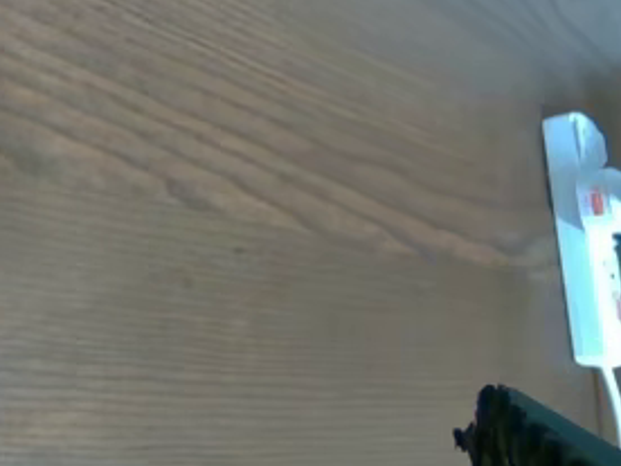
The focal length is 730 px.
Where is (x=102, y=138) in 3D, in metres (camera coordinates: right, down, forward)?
(-0.095, -0.043, 0.322)

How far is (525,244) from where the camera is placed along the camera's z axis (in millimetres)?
624

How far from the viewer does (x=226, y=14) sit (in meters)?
0.398

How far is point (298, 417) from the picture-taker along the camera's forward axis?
15.60 inches

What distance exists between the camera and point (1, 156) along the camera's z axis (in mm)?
281

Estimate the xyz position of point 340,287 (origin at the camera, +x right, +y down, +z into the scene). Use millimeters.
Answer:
(15, 30, 439)

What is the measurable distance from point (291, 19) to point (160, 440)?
0.256 metres

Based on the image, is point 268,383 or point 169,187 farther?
point 268,383

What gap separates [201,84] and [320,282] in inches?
5.16

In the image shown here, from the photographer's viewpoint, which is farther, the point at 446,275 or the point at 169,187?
the point at 446,275

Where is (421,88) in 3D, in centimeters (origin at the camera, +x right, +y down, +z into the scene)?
(7.7, -10.4, 54.4)

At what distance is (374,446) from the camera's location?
0.440 metres

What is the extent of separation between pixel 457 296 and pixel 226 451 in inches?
9.23

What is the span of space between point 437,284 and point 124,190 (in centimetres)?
25.7

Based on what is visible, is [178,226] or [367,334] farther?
[367,334]

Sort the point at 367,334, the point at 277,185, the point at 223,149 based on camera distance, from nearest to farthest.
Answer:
1. the point at 223,149
2. the point at 277,185
3. the point at 367,334

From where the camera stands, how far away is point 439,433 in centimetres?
49.1

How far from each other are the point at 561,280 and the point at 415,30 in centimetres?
24.9

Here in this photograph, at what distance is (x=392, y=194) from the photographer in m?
0.495

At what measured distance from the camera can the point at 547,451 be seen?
8.7 cm

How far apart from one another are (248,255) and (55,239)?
0.377 ft

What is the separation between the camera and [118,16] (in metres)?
0.339

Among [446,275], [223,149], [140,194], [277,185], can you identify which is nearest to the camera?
[140,194]
